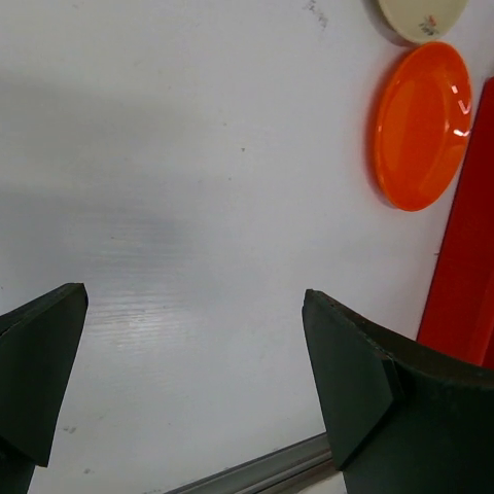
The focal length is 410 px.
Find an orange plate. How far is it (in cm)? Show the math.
Location: (424, 113)
Endpoints: (402, 208), (443, 43)
Size in the image = sqrt((443 - 402)^2 + (208 - 43)^2) = 170 px
True size: about 14.6 cm
Depth = focal length * true size / size in the image = 410 * 14.6 / 170 = 35.2 cm
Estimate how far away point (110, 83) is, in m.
0.22
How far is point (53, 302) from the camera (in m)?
0.12
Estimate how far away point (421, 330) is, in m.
0.49
